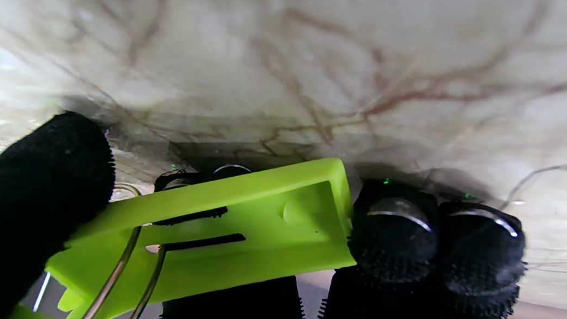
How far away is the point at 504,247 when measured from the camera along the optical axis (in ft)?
0.192

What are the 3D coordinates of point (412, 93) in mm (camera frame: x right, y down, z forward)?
(18, -9, 42)

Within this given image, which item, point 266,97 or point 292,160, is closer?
point 266,97

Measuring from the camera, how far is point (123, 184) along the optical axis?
14.5cm

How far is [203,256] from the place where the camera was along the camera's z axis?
9.6 centimetres

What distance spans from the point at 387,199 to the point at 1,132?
130 millimetres

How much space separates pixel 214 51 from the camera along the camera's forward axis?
0.142ft

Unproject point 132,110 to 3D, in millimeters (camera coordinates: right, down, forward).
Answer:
(-33, -11, 67)

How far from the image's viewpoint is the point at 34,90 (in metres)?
0.067

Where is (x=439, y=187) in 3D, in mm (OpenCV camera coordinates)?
(37, 7, 69)

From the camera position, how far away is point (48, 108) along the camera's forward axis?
7.6 centimetres

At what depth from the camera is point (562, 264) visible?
0.383 ft

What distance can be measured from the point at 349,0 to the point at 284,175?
0.120 ft

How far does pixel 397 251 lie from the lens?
0.200ft

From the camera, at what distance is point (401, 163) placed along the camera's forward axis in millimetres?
62

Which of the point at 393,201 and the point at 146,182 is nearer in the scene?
the point at 393,201

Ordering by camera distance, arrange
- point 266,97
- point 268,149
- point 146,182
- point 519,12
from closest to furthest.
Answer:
point 519,12 < point 266,97 < point 268,149 < point 146,182

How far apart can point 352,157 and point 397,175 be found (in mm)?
12

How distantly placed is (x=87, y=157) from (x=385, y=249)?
6.9 cm

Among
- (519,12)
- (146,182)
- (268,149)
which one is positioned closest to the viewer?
(519,12)

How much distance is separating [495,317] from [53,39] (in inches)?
4.10

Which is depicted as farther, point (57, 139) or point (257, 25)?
point (57, 139)

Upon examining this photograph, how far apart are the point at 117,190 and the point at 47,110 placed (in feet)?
0.298
